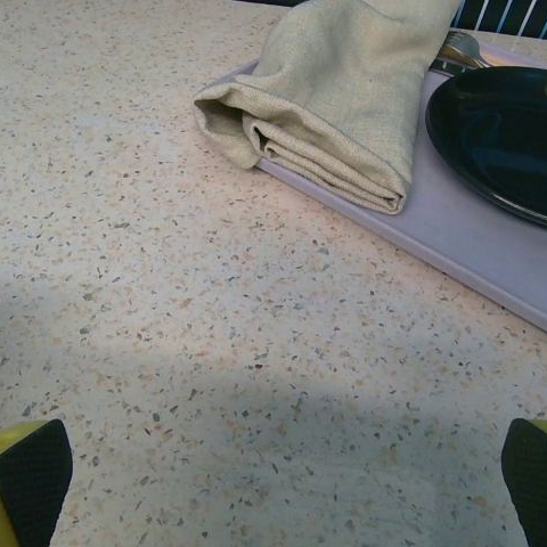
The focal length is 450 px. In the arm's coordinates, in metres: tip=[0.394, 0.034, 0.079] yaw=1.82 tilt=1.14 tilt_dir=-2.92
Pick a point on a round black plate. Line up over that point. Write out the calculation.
Round black plate: at (546, 143)
Where the gripper would land: (272, 516)
Offset right in the picture: about 0.160 m
Offset up in the picture: about 0.197 m
Picture right, in the arm's axes = (cos(yaw), sin(yaw)) = (cos(1.82), sin(1.82)) = (-0.247, 0.969)
Picture up, in the arm's axes = (-sin(yaw), cos(yaw)) = (-0.969, -0.247)
Move = offset right * picture right + offset up * picture up = 0.160 * (-0.247, 0.969) + 0.197 * (-0.969, -0.247) = (-0.230, 0.106) m
Goal = tip + move = (0.394, 0.034) + (-0.230, 0.106) = (0.164, 0.140) m
Length of the move = sqrt((-0.230)^2 + 0.106^2) = 0.253 m
Lined up before the move (within 0.02 m)? 0.253 >= 0.02, so no
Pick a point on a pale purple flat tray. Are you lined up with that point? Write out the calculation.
Pale purple flat tray: at (529, 269)
Where the gripper would land: (272, 516)
Offset right in the picture: about 0.121 m
Offset up in the picture: about 0.105 m
Picture right, in the arm's axes = (cos(yaw), sin(yaw)) = (cos(1.82), sin(1.82)) = (-0.247, 0.969)
Picture up, in the arm's axes = (-sin(yaw), cos(yaw)) = (-0.969, -0.247)
Move = offset right * picture right + offset up * picture up = 0.121 * (-0.247, 0.969) + 0.105 * (-0.969, -0.247) = (-0.132, 0.091) m
Goal = tip + move = (0.394, 0.034) + (-0.132, 0.091) = (0.262, 0.125) m
Length of the move = sqrt((-0.132)^2 + 0.091^2) = 0.160 m
Lined up (within 0.02 m)? 0.160 >= 0.02, so no
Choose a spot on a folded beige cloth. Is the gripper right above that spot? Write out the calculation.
Folded beige cloth: at (336, 96)
Where the gripper would land: (272, 516)
Offset right in the picture: about 0.035 m
Offset up in the picture: about 0.220 m
Picture right, in the arm's axes = (cos(yaw), sin(yaw)) = (cos(1.82), sin(1.82)) = (-0.247, 0.969)
Picture up, in the arm's axes = (-sin(yaw), cos(yaw)) = (-0.969, -0.247)
Move = offset right * picture right + offset up * picture up = 0.035 * (-0.247, 0.969) + 0.220 * (-0.969, -0.247) = (-0.222, -0.020) m
Goal = tip + move = (0.394, 0.034) + (-0.222, -0.020) = (0.172, 0.014) m
Length of the move = sqrt((-0.222)^2 + (-0.020)^2) = 0.223 m
Lined up (within 0.02 m)? 0.223 >= 0.02, so no
